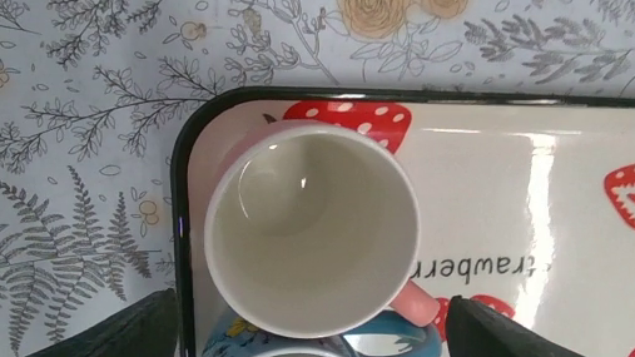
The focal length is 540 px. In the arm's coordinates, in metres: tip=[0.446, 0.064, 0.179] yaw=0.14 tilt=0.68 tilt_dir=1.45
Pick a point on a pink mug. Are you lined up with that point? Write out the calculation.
Pink mug: at (311, 229)
Where the gripper would land if lowered straight down: (260, 219)
Offset right in the image ≈ 0.026 m
Offset up in the image ≈ -0.006 m
Image right, in the arm's axes = (cos(yaw), sin(yaw)) = (cos(0.14), sin(0.14)) = (0.990, 0.140)
Image up, in the arm's axes = (-sin(yaw), cos(yaw)) = (-0.140, 0.990)
Move = offset right × image right + offset up × image up = 0.026 × (0.990, 0.140) + (-0.006) × (-0.140, 0.990) = (0.027, -0.002) m
New position = tip + move = (0.446, 0.064) + (0.027, -0.002) = (0.473, 0.062) m
Distance to move = √(0.027² + (-0.002)²) = 0.027 m
Lined up (within 0.02 m)? 0.027 ≥ 0.02, so no
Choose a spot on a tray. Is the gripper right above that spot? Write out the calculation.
Tray: at (589, 239)
Where the gripper would land if lowered straight down: (260, 219)
Offset right in the image ≈ 0.213 m
Offset up in the image ≈ -0.022 m
Image right, in the arm's axes = (cos(yaw), sin(yaw)) = (cos(0.14), sin(0.14)) = (0.990, 0.140)
Image up, in the arm's axes = (-sin(yaw), cos(yaw)) = (-0.140, 0.990)
Move = offset right × image right + offset up × image up = 0.213 × (0.990, 0.140) + (-0.022) × (-0.140, 0.990) = (0.214, 0.008) m
New position = tip + move = (0.446, 0.064) + (0.214, 0.008) = (0.660, 0.072) m
Distance to move = √(0.214² + 0.008²) = 0.214 m
Lined up (within 0.02 m)? 0.214 ≥ 0.02, so no
